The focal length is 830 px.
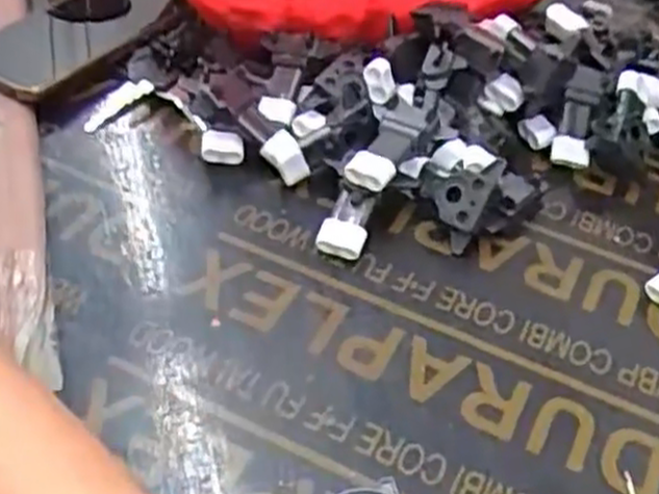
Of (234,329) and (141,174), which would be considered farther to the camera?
(141,174)

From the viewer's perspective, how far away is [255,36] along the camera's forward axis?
0.57 m

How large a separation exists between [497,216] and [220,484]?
0.21 meters

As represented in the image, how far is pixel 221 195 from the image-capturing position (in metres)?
0.51

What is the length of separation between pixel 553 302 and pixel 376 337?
10.2 centimetres

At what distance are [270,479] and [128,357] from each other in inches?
3.93

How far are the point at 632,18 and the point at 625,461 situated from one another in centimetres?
40.1

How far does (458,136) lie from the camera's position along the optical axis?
0.50 m

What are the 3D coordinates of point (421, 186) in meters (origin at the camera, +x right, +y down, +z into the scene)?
(0.055, -0.036, 0.489)

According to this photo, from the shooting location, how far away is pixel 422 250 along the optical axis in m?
0.47

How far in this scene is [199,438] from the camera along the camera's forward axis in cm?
39.2

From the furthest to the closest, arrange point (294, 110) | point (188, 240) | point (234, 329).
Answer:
point (294, 110)
point (188, 240)
point (234, 329)

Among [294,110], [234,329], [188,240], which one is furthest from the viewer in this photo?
[294,110]

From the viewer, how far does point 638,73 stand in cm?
54.2

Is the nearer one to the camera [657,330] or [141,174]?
[657,330]

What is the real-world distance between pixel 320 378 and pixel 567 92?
9.62 inches

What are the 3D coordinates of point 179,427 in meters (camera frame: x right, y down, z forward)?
(-0.070, 0.085, 0.395)

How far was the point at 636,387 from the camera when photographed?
1.379ft

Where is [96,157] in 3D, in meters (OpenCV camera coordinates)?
(-0.144, -0.056, 0.521)

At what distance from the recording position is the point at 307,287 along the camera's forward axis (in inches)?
18.04

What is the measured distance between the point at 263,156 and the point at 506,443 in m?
0.23

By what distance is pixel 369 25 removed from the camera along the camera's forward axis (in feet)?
1.83
